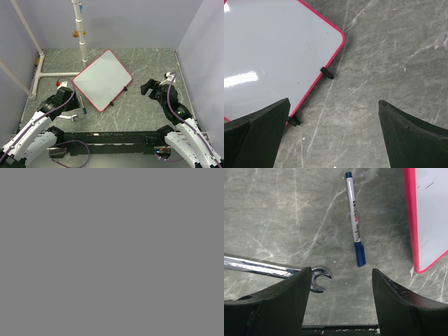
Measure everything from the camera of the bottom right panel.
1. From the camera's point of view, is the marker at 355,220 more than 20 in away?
No.
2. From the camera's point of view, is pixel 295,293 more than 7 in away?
No.
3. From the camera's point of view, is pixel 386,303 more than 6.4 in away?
No.
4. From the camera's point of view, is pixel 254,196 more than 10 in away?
No.
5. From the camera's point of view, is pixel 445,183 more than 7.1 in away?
No.
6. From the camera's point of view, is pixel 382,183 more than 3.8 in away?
Yes.
